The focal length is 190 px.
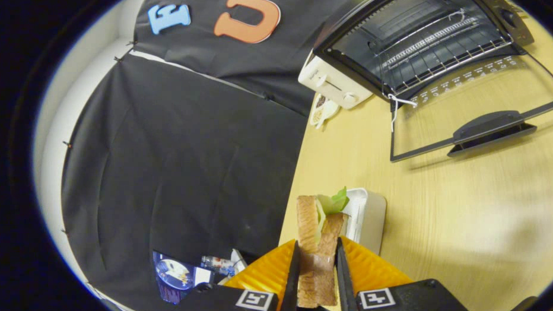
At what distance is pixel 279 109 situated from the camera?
1046 millimetres

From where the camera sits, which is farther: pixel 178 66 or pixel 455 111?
pixel 178 66

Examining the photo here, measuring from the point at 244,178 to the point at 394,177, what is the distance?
785 mm

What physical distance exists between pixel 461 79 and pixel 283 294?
0.391 meters

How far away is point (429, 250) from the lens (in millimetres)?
159

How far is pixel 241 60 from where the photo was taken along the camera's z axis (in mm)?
845

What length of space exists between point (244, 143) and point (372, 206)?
81.9cm

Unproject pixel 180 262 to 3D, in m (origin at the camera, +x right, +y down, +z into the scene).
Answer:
(-0.424, 0.470, 0.605)

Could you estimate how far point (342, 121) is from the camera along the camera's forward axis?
0.499 metres

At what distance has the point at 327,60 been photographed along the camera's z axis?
277 mm

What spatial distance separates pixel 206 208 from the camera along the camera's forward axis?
2.936ft

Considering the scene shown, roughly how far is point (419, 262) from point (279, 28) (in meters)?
0.915

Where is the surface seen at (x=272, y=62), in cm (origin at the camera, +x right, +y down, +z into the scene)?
(-4.1, -49.5, 80.9)

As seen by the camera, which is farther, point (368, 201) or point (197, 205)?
point (197, 205)

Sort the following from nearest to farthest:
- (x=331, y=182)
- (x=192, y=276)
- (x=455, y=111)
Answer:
(x=455, y=111) → (x=331, y=182) → (x=192, y=276)

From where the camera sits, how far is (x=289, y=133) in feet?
3.436

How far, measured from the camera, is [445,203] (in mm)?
170
